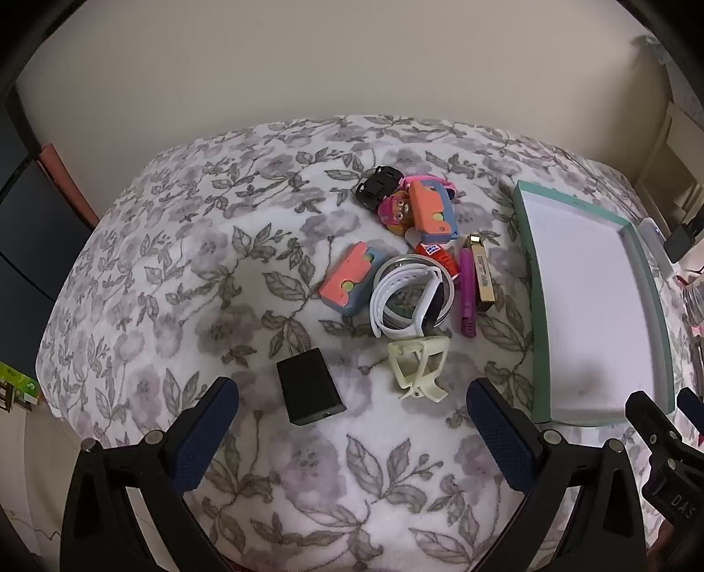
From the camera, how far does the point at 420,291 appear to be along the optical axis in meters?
0.220

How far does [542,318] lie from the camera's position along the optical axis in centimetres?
19.5

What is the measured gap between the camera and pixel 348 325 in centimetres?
24.3

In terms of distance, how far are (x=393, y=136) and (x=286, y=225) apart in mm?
256

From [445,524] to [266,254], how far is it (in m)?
0.320

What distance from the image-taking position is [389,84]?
0.389 m

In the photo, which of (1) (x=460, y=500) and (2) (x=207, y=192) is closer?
(1) (x=460, y=500)

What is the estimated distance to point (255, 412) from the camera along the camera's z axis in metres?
0.212

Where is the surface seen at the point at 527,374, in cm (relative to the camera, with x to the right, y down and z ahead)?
(15.8, 6.4, 20.0)

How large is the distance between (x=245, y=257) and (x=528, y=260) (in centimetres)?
31.7

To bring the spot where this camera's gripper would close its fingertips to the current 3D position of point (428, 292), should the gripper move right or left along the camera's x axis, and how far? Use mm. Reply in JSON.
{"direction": "right", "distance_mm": 52}

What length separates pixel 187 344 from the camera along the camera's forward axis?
25.0 cm

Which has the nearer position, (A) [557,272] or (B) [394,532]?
(B) [394,532]

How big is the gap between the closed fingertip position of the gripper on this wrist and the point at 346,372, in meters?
0.095

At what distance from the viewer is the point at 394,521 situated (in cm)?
15.7

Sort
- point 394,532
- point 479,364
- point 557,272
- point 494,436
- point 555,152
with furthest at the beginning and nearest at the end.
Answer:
point 555,152
point 557,272
point 479,364
point 394,532
point 494,436

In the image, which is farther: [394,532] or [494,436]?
[394,532]

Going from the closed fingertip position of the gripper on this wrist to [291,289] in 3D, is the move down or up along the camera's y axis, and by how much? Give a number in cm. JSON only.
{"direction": "up", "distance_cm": 4.8}

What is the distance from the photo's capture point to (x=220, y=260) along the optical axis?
0.299 m

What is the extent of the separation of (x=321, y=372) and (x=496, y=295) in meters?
0.182

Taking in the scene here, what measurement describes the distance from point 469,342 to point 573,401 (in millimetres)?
125

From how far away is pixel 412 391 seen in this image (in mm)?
196

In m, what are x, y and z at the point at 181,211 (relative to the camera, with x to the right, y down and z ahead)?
(-0.283, -0.152, 0.369)

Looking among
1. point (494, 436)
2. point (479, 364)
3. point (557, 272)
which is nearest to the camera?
point (494, 436)

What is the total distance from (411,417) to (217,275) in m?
0.257

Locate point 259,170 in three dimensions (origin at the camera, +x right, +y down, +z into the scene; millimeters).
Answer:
(-149, -215, 387)

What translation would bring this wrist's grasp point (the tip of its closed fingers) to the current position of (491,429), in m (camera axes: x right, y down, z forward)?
(0.054, 0.013, -0.045)
